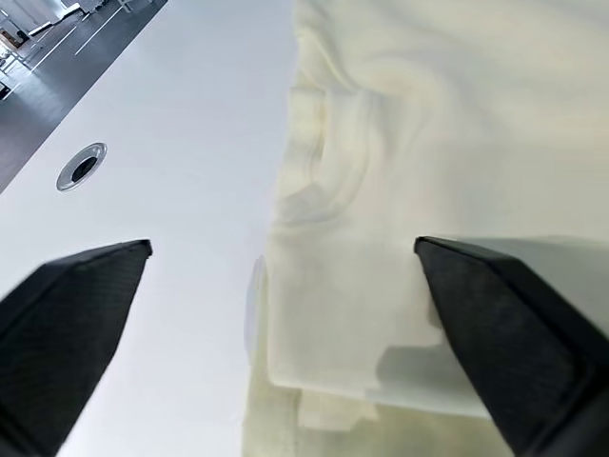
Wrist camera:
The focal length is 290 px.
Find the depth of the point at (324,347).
In camera coordinates, the point at (324,347) has a depth of 103 mm.

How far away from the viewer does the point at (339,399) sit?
The z-distance from the camera to the point at (339,399) is 97 mm.

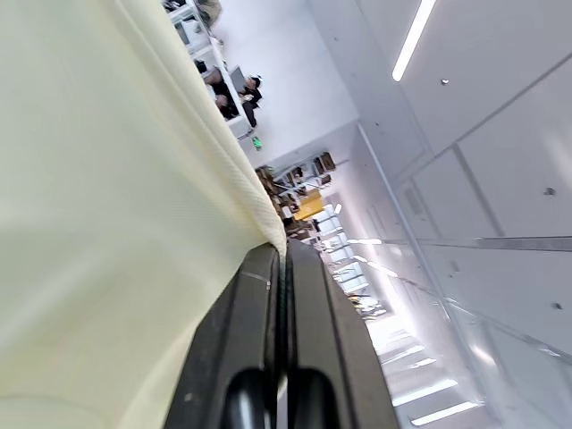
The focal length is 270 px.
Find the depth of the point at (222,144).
In camera coordinates, the point at (222,144) has a depth of 80 mm.

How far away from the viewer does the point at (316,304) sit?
The z-distance from the camera to the point at (316,304) is 64 mm.

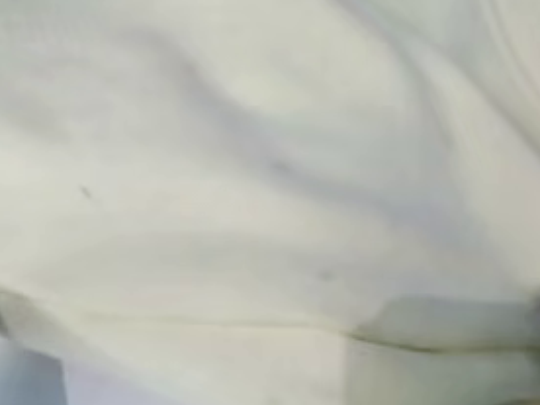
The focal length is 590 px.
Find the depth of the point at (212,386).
In camera coordinates, the point at (212,386) has a depth of 88 mm.

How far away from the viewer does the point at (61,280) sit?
The z-distance from the camera to the point at (61,280) is 95 mm.

